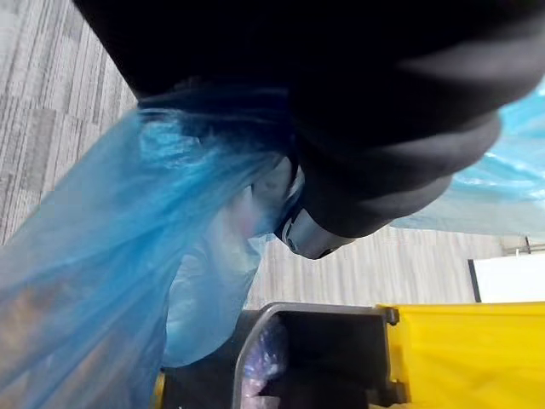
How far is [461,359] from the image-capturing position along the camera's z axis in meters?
0.354

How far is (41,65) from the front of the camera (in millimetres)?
542

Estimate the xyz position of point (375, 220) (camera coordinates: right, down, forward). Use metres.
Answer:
(0.029, 0.002, 0.076)

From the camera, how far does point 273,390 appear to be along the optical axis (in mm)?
512

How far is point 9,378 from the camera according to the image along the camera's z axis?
0.337ft

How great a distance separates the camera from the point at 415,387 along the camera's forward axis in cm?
38.0

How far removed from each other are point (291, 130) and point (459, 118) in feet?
0.166

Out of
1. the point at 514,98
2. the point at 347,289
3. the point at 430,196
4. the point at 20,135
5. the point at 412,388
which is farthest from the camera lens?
the point at 347,289

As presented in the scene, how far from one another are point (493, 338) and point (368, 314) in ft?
0.528

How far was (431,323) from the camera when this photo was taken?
38.9 centimetres

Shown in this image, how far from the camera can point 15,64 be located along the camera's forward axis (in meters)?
0.513

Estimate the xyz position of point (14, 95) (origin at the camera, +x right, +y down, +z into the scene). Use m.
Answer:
(-0.525, -0.233, 0.504)

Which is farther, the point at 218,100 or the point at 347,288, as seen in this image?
the point at 347,288

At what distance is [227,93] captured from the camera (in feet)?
0.269

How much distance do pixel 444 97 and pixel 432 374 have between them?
0.457 meters

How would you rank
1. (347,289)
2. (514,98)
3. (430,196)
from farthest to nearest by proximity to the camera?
1. (347,289)
2. (430,196)
3. (514,98)

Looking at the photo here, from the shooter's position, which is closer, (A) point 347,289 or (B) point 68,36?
(B) point 68,36

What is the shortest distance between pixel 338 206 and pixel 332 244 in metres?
0.027

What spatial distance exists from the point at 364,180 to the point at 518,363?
16.34 inches

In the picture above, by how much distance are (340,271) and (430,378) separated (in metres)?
0.641

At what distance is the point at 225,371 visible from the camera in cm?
24.9

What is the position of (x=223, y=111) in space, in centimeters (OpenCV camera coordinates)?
(-1.9, -3.5, 8.9)

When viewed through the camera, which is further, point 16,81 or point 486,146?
point 16,81
